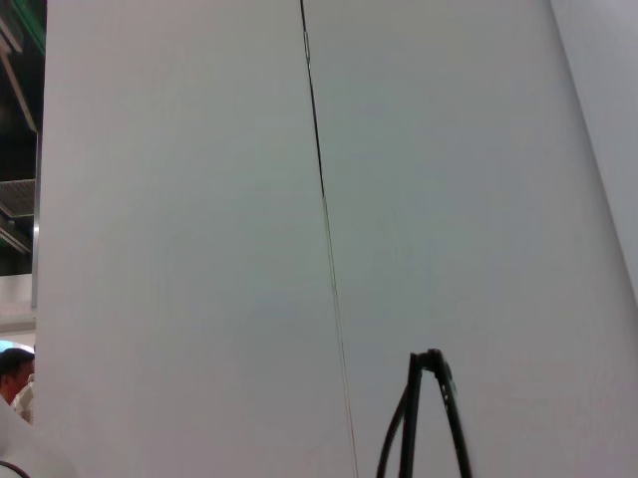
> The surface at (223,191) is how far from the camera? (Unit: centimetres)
Roughly 86.8 centimetres.
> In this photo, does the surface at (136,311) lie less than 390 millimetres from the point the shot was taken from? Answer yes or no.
No.
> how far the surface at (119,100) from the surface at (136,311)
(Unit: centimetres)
Roughly 33.0 centimetres.
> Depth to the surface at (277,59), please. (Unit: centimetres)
Roughly 93.5 centimetres.
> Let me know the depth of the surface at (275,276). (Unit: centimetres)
Roughly 82.7 centimetres.
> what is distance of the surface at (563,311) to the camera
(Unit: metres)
Roughly 0.815 metres.
